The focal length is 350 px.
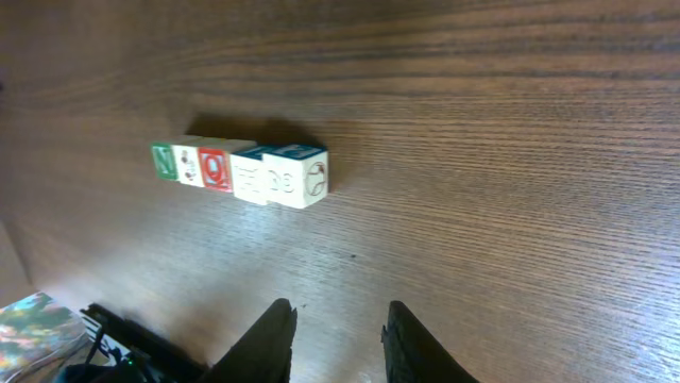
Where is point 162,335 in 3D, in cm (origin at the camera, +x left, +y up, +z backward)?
(23.6, -19.6, -46.2)

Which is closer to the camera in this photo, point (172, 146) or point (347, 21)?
point (347, 21)

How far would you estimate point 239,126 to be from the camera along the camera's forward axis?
257 millimetres

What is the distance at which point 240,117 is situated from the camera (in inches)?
9.96

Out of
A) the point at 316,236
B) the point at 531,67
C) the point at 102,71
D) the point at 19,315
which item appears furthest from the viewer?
the point at 19,315

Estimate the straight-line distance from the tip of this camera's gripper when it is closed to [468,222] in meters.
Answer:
0.115

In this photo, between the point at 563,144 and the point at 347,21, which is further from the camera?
the point at 347,21

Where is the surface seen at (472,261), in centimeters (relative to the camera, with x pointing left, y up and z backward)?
(-7.5, -3.9, -19.0)

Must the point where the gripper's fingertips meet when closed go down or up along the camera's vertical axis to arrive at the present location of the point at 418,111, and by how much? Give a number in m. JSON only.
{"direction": "up", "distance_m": 0.076}

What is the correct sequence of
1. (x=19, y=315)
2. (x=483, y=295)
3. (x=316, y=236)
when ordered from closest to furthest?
(x=483, y=295) → (x=316, y=236) → (x=19, y=315)

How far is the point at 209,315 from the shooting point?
0.371m

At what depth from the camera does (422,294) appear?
0.214 metres

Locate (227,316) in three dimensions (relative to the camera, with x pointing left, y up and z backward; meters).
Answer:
(0.112, -0.129, -0.351)

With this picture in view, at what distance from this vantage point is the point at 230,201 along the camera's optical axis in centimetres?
29.0

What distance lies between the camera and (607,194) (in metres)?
0.147

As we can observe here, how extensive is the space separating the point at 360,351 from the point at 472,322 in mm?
96

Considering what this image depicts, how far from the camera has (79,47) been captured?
0.348 meters

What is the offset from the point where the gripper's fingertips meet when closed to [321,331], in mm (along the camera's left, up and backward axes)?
(12, -79, -183)

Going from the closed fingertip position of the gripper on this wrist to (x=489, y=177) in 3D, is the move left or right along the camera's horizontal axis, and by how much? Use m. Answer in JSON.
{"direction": "right", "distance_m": 0.076}

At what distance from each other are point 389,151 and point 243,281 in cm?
19.6

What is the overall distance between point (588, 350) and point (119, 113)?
16.38 inches

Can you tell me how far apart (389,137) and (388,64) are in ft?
0.128

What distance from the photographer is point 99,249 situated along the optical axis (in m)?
0.489

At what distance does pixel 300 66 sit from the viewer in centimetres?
21.2

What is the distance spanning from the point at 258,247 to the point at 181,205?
0.336 ft

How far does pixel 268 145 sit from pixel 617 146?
0.195m
